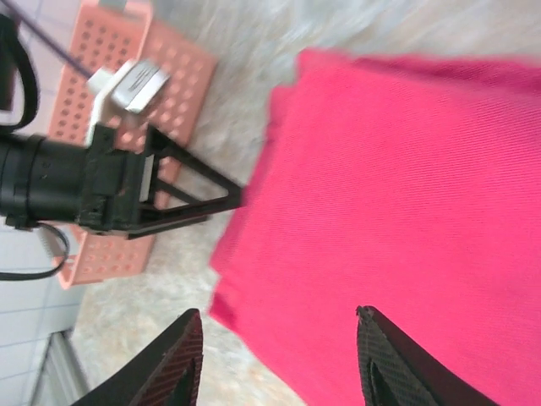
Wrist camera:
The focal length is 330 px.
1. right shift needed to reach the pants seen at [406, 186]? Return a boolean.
true
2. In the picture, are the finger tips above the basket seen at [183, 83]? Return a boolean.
False.
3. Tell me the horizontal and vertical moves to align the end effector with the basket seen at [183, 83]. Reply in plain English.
9.3 cm left and 3.7 cm up should do it.
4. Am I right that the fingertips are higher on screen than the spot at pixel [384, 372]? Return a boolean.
True.
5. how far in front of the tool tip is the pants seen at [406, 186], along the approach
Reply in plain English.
Still 11.0 cm.
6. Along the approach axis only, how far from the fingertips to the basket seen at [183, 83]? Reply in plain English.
It's 28.1 cm.
